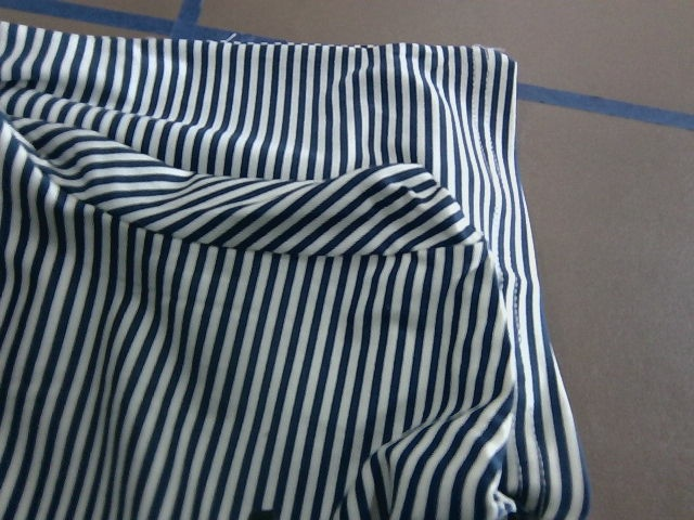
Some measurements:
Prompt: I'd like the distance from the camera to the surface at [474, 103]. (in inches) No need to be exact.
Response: 9 inches.

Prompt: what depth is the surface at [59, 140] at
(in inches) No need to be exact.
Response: 7 inches.

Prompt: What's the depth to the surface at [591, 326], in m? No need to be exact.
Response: 0.20 meters.

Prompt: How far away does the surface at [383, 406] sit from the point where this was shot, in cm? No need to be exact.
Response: 17 centimeters.

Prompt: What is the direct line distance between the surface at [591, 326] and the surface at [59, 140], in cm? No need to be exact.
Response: 22 centimeters.

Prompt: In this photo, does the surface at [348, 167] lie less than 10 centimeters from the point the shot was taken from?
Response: Nope.

